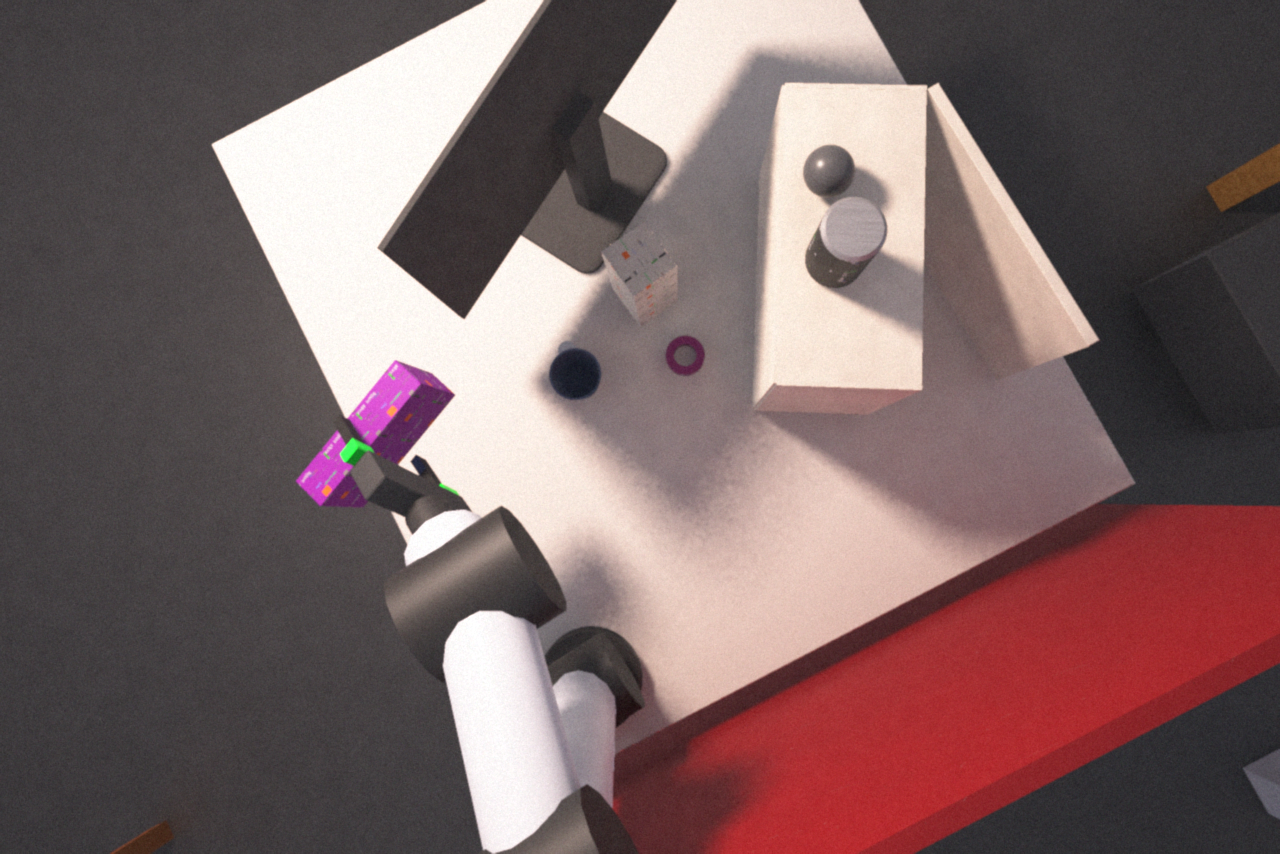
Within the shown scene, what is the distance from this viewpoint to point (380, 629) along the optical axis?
217.1 cm

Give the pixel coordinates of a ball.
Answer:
(829, 171)

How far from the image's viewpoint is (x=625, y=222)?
4.344ft

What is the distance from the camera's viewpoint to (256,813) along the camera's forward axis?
2.15m

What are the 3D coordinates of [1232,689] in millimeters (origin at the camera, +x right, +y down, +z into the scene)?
(1355, 600, 2078)

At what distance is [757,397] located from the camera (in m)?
1.22

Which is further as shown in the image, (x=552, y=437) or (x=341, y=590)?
(x=341, y=590)

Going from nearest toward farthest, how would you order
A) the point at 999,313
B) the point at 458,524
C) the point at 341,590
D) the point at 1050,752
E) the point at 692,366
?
1. the point at 1050,752
2. the point at 458,524
3. the point at 999,313
4. the point at 692,366
5. the point at 341,590

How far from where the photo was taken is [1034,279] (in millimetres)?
1035

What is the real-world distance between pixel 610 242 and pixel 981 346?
547 millimetres

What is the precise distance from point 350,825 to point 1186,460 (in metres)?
2.14

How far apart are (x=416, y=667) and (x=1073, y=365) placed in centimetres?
171.4

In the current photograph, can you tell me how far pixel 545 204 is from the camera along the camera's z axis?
4.367ft

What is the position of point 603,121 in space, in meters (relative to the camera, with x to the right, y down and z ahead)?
(-0.054, -0.450, 1.337)

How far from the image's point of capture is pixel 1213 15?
2.20 m

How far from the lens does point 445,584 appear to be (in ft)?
2.50

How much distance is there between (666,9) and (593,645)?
0.83 metres

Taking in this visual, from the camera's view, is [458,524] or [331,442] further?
[331,442]
